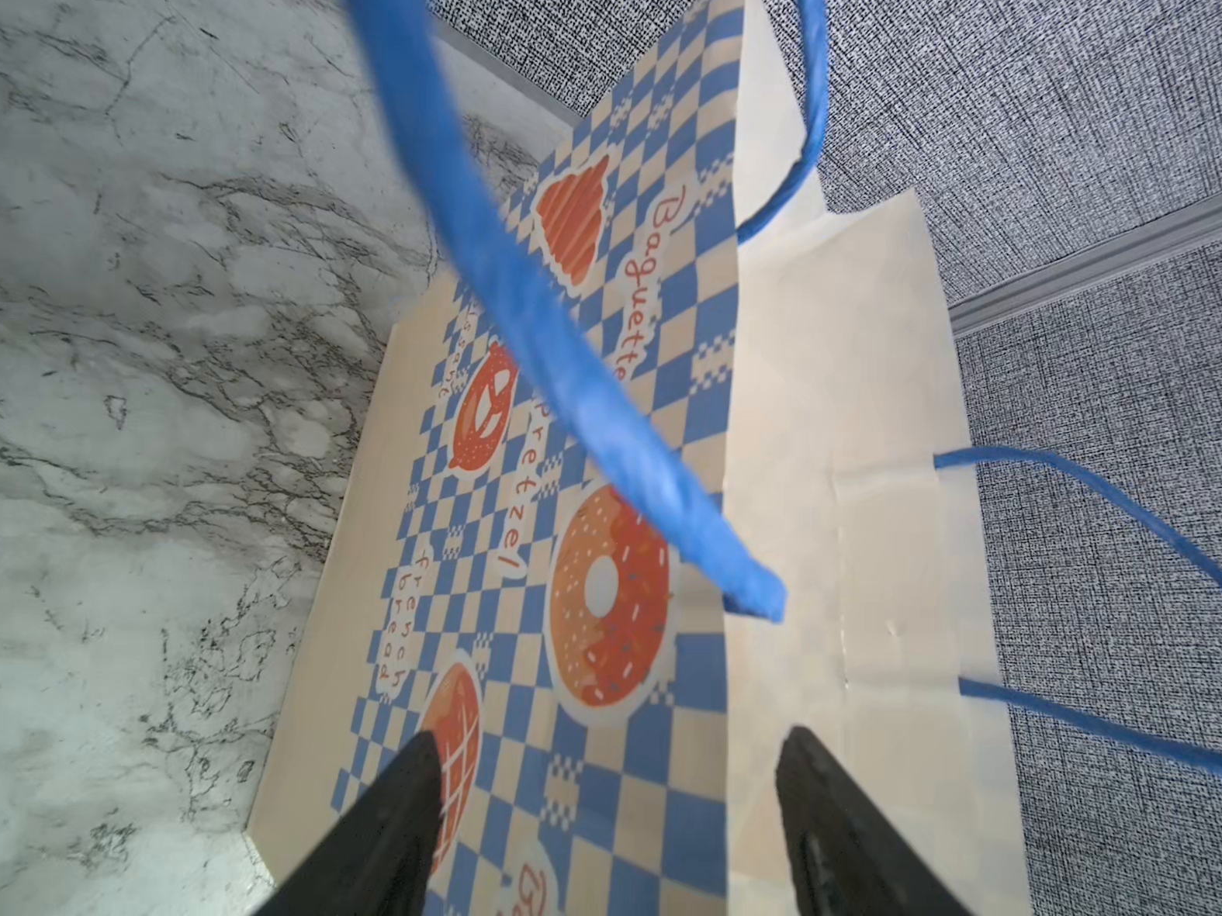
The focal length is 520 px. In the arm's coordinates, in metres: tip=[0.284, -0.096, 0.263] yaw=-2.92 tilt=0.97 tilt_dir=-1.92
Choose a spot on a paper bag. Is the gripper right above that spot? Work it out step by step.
Paper bag: pixel (511, 623)
Spot straight below the gripper: (493, 717)
Offset right in the picture ≈ 0.006 m
Offset up in the picture ≈ 0.020 m
Picture right, in the arm's axes = (cos(yaw), sin(yaw)) = (cos(-2.92), sin(-2.92)) = (-0.976, -0.220)
Picture up, in the arm's axes = (-sin(yaw), cos(yaw)) = (0.220, -0.976)
Move = offset right × picture right + offset up × picture up = 0.006 × (-0.976, -0.220) + 0.020 × (0.220, -0.976) = (-0.001, -0.021) m
New position = tip + move = (0.284, -0.096) + (-0.001, -0.021) = (0.283, -0.117) m
Distance to move = √((-0.001)² + (-0.021)²) = 0.021 m
Lined up (within 0.02 m)? 0.021 ≥ 0.02, so no
